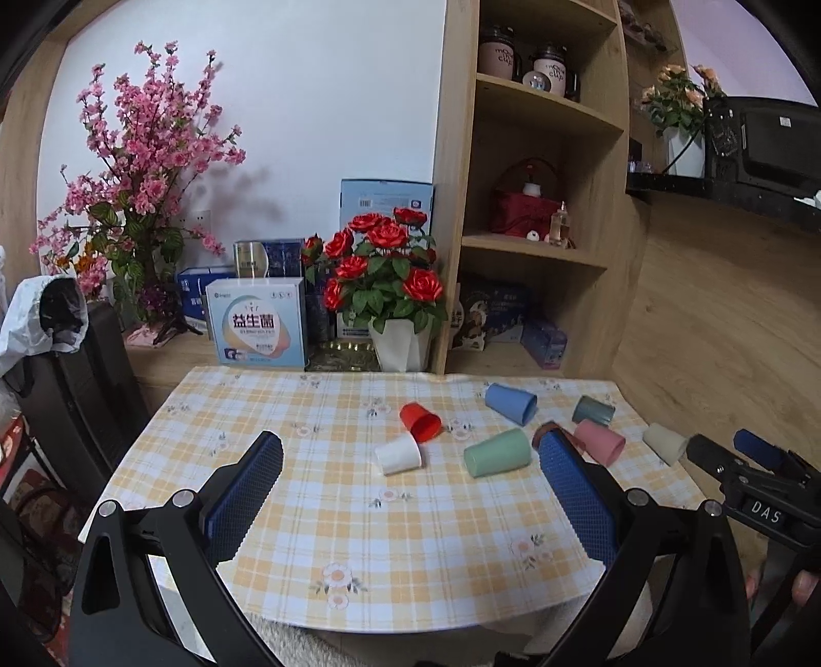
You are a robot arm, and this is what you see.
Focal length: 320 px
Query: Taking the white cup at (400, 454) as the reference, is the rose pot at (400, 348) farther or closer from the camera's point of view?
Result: Farther.
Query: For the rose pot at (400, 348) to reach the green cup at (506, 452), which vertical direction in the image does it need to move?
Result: Down.
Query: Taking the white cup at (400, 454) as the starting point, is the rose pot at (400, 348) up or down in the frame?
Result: Up.
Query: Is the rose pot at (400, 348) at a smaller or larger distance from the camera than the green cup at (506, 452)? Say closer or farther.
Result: Farther.
